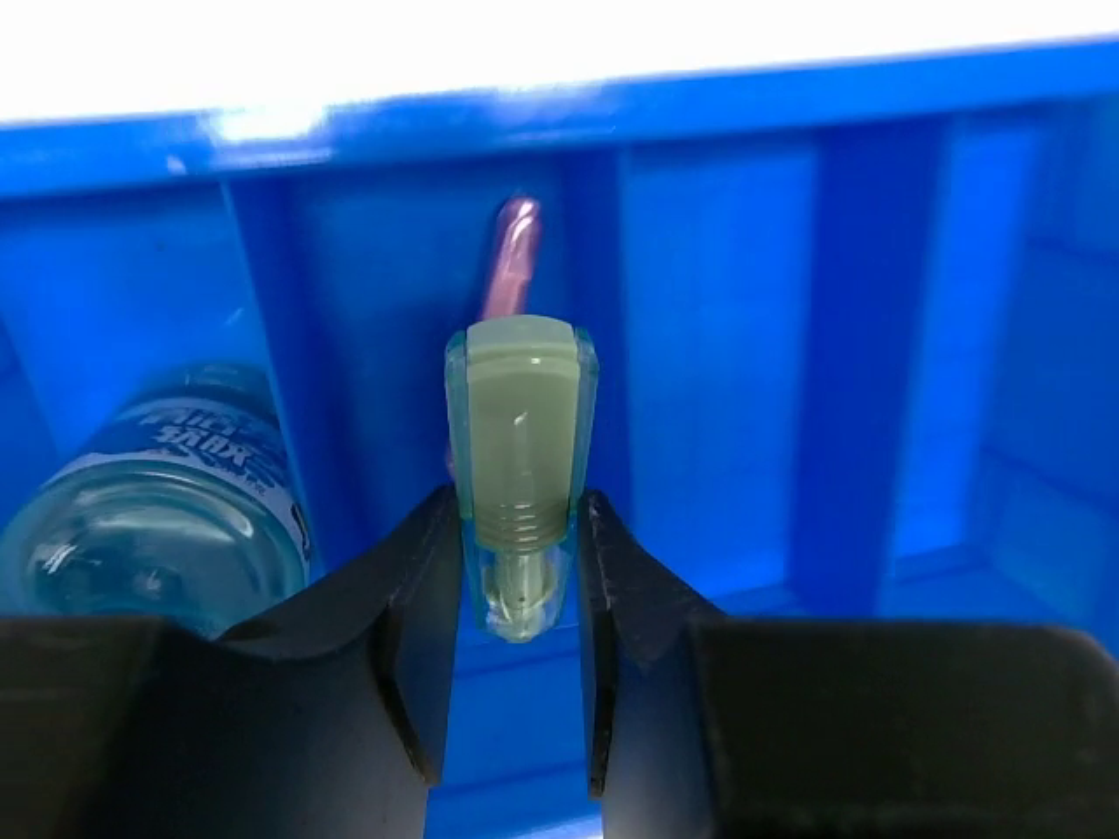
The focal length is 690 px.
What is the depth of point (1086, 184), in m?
0.215
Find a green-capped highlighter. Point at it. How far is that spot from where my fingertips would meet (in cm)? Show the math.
Where the fingertips would meet: at (521, 503), depth ≈ 14.9 cm
Green-capped highlighter: at (521, 371), depth ≈ 13.1 cm
Forward = object depth − fingertip depth = 13.1 − 14.9 = -1.8 cm
Right of the fingertips ≈ 0.1 cm
Down from the fingertips ≈ -2.7 cm
Total distance = √(forward² + right² + down²) = √((-1.8)² + 0.1² + (-2.7)²) = 3.2 cm
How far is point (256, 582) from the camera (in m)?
0.155
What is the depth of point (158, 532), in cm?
14.6
